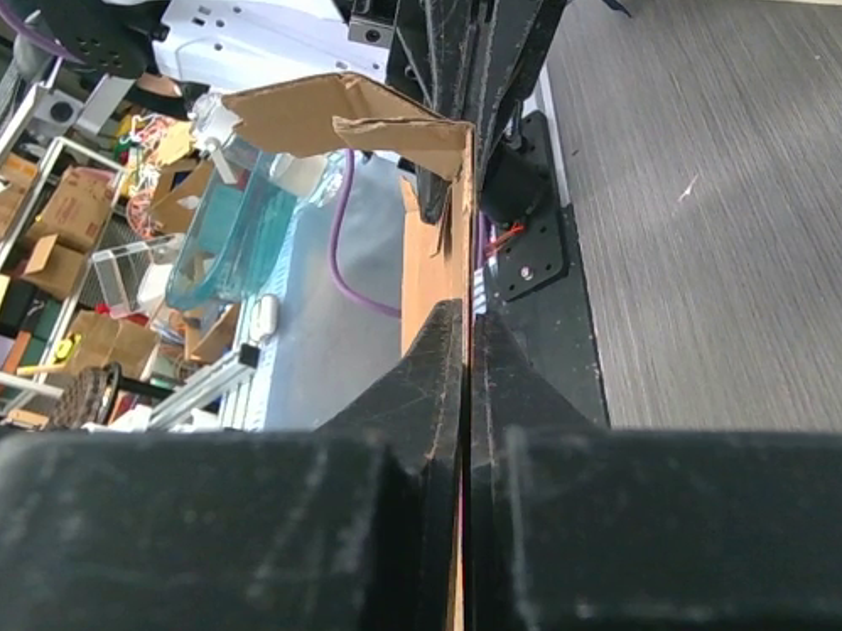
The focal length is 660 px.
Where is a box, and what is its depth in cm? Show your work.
Position in the image: (53, 270)
Endpoints: (43, 289), (66, 249)
Apparent span = √((66 − 43)² + (289 − 249)²) = 46 px
Real span ≈ 24.4 cm
Distance from the camera = focal length × real span / apparent span = 660 × 24.4 / 46 = 350.1 cm
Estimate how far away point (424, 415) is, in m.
0.082
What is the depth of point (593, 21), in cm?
66.9
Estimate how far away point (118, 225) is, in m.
3.976
